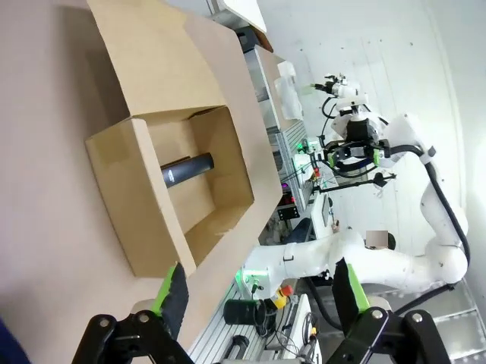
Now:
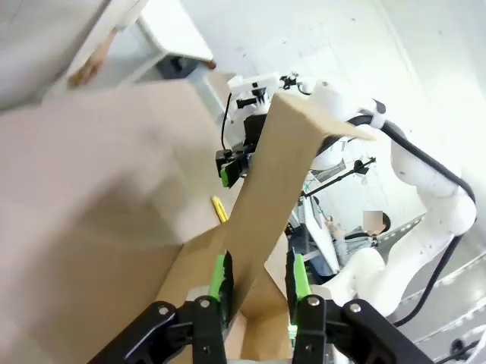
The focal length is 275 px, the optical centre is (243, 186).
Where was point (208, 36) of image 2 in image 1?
[272, 23]
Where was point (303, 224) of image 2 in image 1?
[309, 215]
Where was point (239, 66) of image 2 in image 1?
[294, 57]
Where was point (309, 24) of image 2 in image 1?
[369, 37]
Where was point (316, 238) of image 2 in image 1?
[317, 233]
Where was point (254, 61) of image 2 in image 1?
[309, 57]
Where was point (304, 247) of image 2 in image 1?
[304, 238]
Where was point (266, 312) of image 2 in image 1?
[233, 204]
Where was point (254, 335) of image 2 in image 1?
[215, 216]
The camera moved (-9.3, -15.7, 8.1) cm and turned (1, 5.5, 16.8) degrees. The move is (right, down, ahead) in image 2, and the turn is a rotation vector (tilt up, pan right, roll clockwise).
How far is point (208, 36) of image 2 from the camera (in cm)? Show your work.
Same point in image 1: (272, 23)
Lens distortion: too large to triangulate
Estimated depth ~ 281.1 cm
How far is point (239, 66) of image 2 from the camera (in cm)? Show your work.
Same point in image 1: (294, 57)
Lens distortion: too large to triangulate
Estimated depth ~ 293.5 cm
